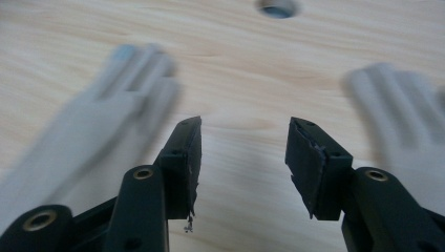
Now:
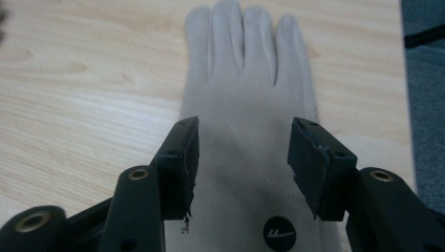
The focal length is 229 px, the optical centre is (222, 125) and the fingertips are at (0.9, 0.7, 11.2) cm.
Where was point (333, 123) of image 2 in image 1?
out of view
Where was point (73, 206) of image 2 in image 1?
out of view
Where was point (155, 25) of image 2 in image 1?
[316, 83]
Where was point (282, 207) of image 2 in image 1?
out of view
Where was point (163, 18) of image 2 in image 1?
[319, 75]
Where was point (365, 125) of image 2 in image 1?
out of view
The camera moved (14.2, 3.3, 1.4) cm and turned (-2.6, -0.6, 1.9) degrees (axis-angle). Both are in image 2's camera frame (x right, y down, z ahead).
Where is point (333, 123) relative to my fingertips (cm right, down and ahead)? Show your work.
In image 1: out of view, so can't triangulate
Estimated depth ≈ 14.4 cm
Right of the camera = (x − centre x) × depth / focal length = (333 − 222) × 14.4 / 229 = 7.0 cm
Down from the camera = (y − centre y) × depth / focal length = (123 − 125) × 14.4 / 229 = -0.1 cm
From the fingertips = (right, down, depth) − fingertips = (7.0, -0.1, 14.4) − (0.9, 0.7, 11.2) = (6.1, -0.8, 3.2) cm
Between the fingers? no
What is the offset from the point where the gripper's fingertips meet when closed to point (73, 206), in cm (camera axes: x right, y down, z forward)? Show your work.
In image 1: out of view, so can't triangulate
Estimated depth ≈ 12.3 cm
Right of the camera = (x − centre x) × depth / focal length = (73 − 222) × 12.3 / 229 = -8.0 cm
Down from the camera = (y − centre y) × depth / focal length = (206 − 125) × 12.3 / 229 = 4.4 cm
From the fingertips = (right, down, depth) − fingertips = (-8.0, 4.4, 12.3) − (0.9, 0.7, 11.2) = (-8.9, 3.7, 1.1) cm
Between the fingers? no
